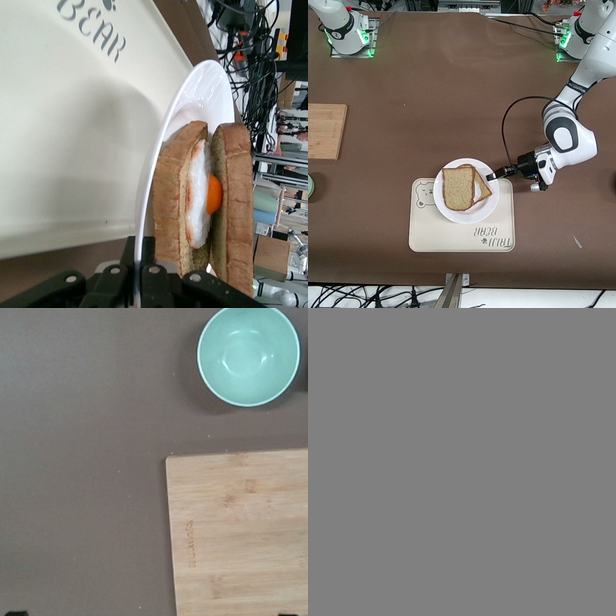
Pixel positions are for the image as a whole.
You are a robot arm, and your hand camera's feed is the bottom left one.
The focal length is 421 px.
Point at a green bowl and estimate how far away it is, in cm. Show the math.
Position in the image: (247, 354)
Edge pixels: (198, 353), (299, 353)
Size in pixels = 299 − 198 = 101 px
Real size ≈ 12.0 cm
Distance from the camera = focal length × real size ÷ size in pixels = 421 × 12.0 ÷ 101 = 50.0 cm
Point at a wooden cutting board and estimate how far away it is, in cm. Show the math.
Position in the image: (269, 535)
Edge pixels: (289, 450), (299, 614)
Size in pixels = √((299 − 289)² + (614 − 450)²) = 164 px
Real size ≈ 23.5 cm
Distance from the camera = focal length × real size ÷ size in pixels = 421 × 23.5 ÷ 164 = 60.3 cm
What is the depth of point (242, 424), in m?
0.559
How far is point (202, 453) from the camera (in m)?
0.567
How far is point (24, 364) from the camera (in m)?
0.548
